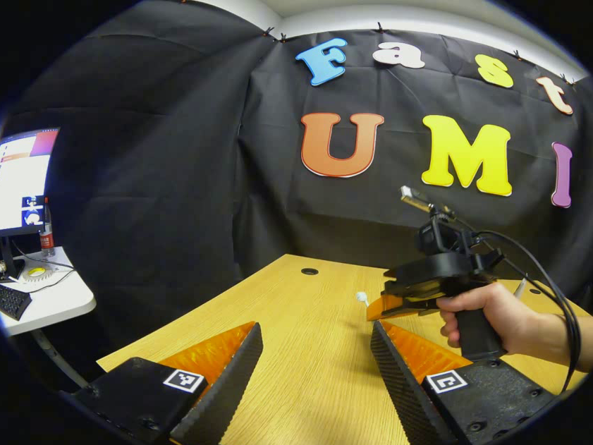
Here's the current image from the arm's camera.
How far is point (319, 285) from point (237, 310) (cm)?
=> 23.2 centimetres.
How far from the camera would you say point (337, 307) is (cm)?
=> 43.1 centimetres.
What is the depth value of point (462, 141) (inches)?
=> 22.8 inches.
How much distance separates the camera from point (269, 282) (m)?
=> 0.547 metres.
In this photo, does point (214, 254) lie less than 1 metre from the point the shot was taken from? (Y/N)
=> Y.
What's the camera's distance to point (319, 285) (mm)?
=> 545 millimetres.
